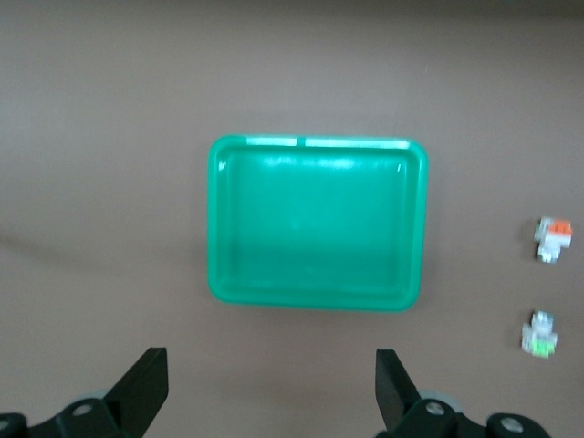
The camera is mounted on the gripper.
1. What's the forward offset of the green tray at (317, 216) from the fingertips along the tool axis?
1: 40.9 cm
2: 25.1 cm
1
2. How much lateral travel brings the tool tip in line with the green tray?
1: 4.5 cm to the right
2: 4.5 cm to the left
1
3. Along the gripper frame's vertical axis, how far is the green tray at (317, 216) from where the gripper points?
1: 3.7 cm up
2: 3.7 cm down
1
